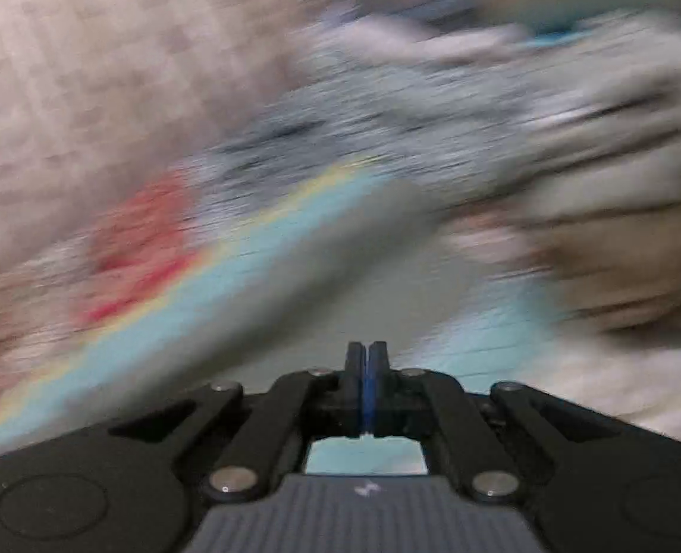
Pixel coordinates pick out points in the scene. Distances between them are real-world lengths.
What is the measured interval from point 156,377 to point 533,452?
47.1cm

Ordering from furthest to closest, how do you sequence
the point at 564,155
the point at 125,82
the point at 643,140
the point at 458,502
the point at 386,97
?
the point at 125,82 → the point at 386,97 → the point at 564,155 → the point at 643,140 → the point at 458,502

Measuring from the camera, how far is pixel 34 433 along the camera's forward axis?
1.518 feet

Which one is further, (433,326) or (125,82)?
(125,82)

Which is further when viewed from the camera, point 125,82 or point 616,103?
point 125,82

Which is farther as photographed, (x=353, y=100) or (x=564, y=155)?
(x=353, y=100)

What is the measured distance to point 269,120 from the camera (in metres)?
0.97

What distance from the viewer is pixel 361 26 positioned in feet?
2.78

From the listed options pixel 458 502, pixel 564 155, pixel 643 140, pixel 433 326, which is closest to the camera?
pixel 458 502

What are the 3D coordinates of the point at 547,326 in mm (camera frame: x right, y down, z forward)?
(180, 45, 358)

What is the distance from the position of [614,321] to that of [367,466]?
0.22 meters

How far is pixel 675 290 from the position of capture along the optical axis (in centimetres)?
21.8

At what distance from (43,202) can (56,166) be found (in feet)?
0.31

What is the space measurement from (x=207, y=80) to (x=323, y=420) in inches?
42.34

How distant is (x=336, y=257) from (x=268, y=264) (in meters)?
0.09

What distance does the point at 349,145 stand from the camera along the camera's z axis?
2.329 ft

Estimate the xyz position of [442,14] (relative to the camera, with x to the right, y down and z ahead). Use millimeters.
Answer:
(169, -448, 653)

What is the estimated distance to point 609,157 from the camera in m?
0.27

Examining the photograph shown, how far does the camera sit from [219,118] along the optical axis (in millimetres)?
1037

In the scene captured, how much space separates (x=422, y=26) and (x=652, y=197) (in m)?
0.61

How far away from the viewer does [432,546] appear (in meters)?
0.05

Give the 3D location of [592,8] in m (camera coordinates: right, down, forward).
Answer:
(0.297, -0.319, 0.396)

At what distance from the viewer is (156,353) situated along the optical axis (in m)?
0.48
